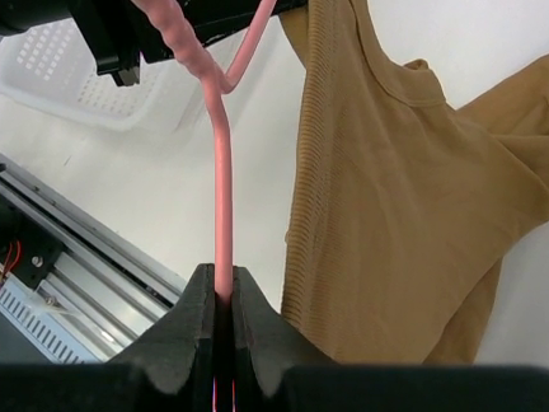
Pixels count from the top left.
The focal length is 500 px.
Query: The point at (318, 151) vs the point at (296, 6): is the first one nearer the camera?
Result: yes
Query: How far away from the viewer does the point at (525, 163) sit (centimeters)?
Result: 43.1 cm
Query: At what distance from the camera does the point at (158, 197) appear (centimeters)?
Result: 58.3 cm
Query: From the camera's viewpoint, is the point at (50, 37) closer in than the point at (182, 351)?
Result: no
